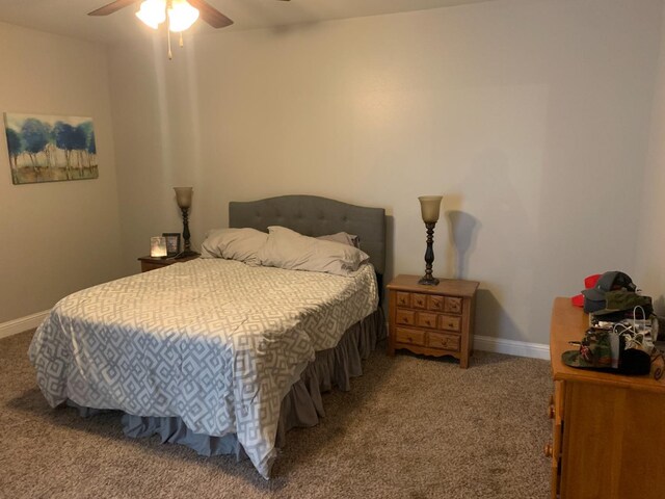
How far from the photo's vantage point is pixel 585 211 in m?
3.33

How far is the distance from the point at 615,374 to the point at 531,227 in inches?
73.6

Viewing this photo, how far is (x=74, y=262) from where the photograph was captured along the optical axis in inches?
181

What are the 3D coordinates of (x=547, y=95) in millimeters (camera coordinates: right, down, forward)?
(1417, -1019, 3324)

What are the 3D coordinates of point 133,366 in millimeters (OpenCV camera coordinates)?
(-1006, 591, 2547)

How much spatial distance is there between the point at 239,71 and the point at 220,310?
2.42m

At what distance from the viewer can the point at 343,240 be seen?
3.79 metres

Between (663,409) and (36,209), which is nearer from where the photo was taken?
(663,409)

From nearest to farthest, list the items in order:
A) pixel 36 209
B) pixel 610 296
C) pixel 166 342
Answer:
pixel 610 296 < pixel 166 342 < pixel 36 209

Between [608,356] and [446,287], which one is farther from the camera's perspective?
[446,287]

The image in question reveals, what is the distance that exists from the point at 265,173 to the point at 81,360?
2.19m

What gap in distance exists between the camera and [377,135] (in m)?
3.84

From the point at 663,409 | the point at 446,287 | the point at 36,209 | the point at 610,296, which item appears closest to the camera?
the point at 663,409

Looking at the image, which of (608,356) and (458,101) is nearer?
(608,356)

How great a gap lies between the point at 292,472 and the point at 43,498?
1.08 m

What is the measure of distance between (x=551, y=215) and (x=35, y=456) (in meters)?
3.34

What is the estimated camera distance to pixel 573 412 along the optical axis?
1806 millimetres

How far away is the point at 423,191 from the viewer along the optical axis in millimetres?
3773

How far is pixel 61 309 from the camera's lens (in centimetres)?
274

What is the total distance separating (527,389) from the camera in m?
3.13

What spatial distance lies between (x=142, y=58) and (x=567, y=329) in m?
4.16

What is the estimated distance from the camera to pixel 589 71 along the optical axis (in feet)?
10.5

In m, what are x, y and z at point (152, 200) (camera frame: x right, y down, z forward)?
(-1.72, -0.47, 4.80)
